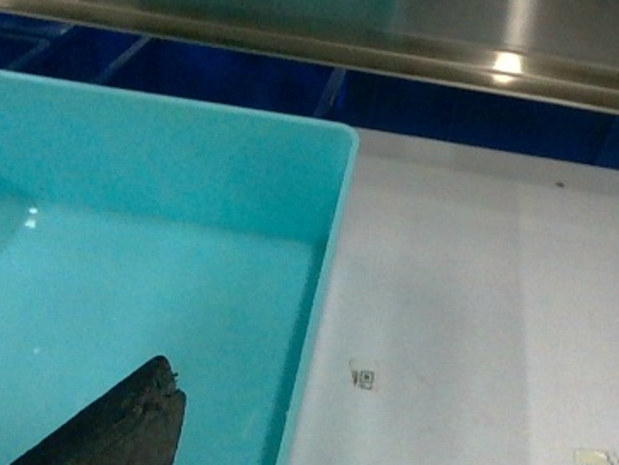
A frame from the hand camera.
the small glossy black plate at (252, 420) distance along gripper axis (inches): no small glossy black plate in view
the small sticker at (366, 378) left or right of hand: left
